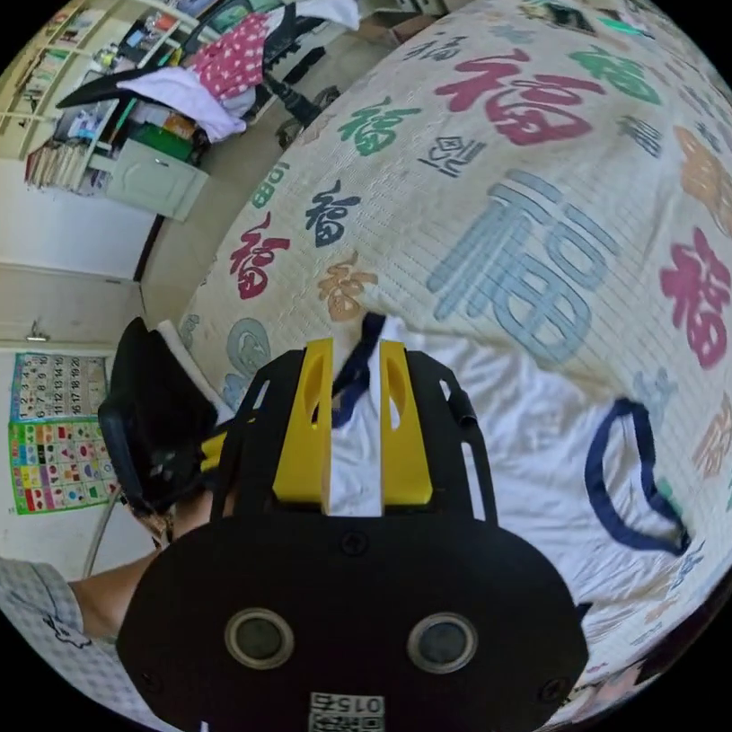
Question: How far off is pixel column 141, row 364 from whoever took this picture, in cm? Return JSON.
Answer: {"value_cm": 28.5}

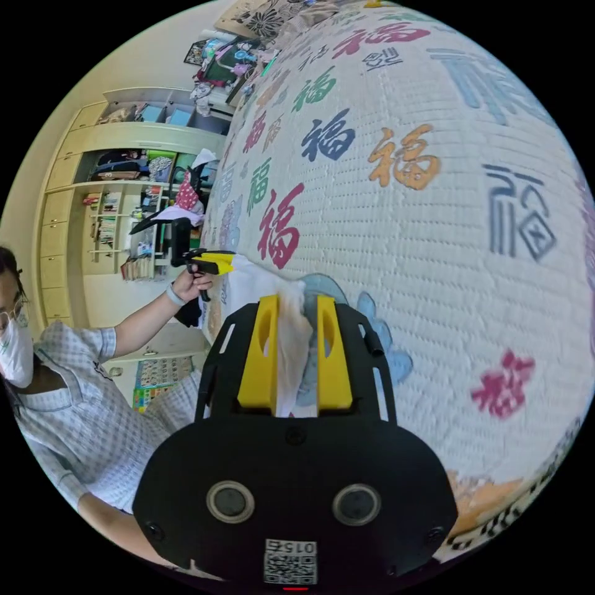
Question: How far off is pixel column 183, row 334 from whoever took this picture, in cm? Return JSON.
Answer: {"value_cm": 211.2}

